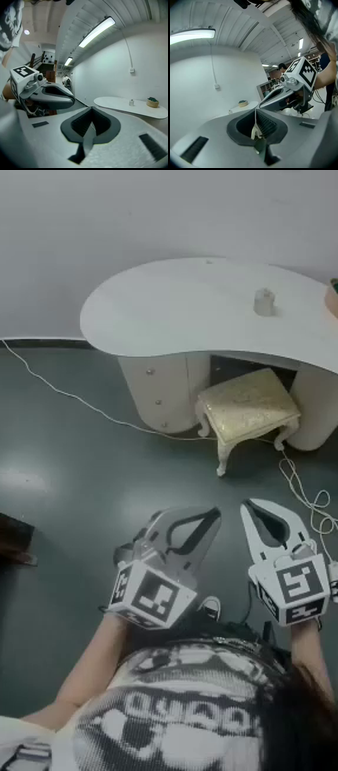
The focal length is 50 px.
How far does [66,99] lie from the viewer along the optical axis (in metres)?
0.11

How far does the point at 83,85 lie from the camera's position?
2.30 m

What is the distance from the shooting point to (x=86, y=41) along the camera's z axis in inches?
44.15

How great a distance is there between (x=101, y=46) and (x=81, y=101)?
101.62 inches

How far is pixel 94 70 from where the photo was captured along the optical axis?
1.67m

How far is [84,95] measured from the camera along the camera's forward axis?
2245 millimetres

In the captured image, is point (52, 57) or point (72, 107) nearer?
point (72, 107)

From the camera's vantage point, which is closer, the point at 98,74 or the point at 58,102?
the point at 58,102

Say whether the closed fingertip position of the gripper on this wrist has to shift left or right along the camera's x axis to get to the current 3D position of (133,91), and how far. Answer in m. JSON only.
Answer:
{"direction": "right", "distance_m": 0.951}

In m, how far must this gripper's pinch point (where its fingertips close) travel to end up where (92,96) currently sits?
1.75

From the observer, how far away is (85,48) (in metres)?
1.98

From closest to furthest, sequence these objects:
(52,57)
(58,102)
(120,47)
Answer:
(58,102) < (120,47) < (52,57)

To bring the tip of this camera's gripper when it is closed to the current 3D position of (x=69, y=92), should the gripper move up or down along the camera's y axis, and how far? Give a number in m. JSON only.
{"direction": "up", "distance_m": 0.028}

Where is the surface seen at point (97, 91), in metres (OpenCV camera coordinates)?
(0.438, 0.243, 1.554)

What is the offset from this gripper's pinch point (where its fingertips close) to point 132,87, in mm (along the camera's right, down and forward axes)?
(941, 32, 590)

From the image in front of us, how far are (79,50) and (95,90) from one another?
201.8cm

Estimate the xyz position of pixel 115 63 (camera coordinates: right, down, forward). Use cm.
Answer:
(76.9, -50.7, 99.8)

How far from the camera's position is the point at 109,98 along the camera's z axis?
0.95 meters

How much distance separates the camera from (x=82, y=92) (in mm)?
2427

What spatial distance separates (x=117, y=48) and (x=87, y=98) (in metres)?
1.98

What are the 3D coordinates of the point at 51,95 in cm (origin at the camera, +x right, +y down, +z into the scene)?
(-7.5, 2.7, 10.5)

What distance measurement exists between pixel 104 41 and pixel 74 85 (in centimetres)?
291.0

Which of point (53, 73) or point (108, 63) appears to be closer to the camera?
point (53, 73)

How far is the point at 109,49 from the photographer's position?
1.13 meters

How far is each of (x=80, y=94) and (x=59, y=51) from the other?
87.32 inches

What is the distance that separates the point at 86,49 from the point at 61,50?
1185 millimetres

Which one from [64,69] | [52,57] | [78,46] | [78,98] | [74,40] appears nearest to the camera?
[74,40]
